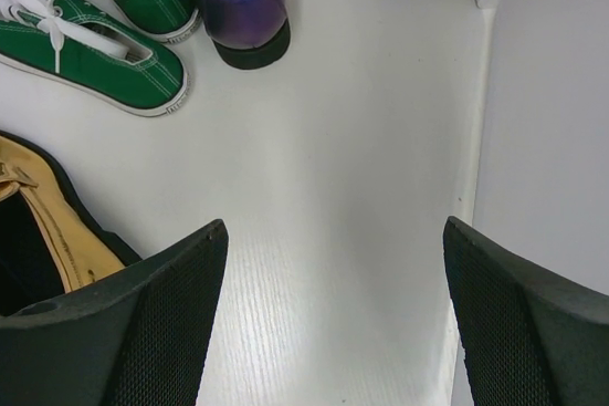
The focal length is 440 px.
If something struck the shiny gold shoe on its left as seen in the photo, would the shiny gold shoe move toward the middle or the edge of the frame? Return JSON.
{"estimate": "the middle"}

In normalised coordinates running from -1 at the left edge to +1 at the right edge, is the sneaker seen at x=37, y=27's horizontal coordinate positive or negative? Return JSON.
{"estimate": "negative"}

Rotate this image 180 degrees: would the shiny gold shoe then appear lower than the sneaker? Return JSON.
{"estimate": "no"}

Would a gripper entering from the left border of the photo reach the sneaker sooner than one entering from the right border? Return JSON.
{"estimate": "yes"}

